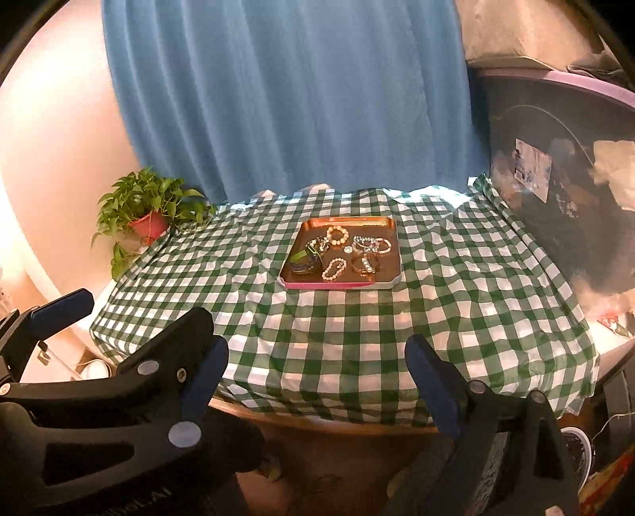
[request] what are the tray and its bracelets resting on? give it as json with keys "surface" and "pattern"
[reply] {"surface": "tablecloth", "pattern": "green and white checks"}
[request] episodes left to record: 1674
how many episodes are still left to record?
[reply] there are 1674 episodes left to record.
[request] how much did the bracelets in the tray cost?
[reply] can't tell from a photo
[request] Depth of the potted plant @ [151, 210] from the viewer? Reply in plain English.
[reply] Around 699 mm.
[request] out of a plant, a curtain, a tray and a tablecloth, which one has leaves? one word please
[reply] plant
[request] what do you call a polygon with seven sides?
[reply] a heptagon
